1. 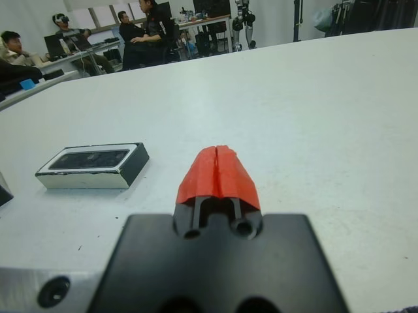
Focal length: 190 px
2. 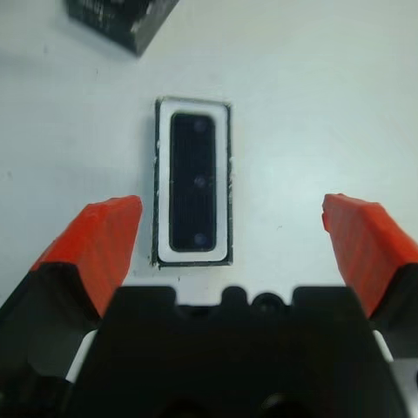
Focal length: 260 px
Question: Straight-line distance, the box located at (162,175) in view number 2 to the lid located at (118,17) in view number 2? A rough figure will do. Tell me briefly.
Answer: Just about 10 centimeters.

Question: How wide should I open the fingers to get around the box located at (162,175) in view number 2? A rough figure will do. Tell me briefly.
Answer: Close to 5 centimeters.

